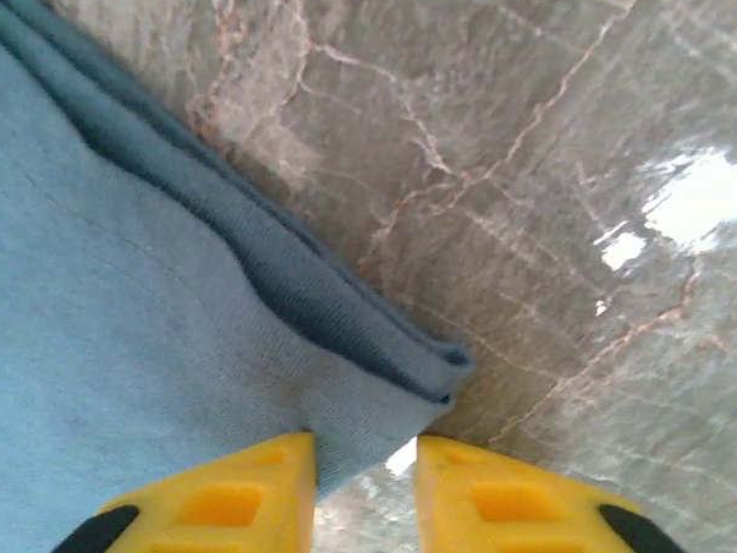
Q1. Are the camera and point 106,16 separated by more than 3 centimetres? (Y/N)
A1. Y

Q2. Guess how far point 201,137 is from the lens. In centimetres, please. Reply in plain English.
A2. The range from the camera to point 201,137 is 7.1 centimetres.

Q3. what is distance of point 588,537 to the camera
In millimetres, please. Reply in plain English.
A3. From the lens, point 588,537 is about 57 millimetres away.

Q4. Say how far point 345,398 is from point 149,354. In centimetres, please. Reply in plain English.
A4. Point 345,398 and point 149,354 are 3.6 centimetres apart.

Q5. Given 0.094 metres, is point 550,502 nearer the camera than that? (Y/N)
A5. Y

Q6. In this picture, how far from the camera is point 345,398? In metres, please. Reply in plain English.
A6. The camera sees point 345,398 at a depth of 0.079 metres.

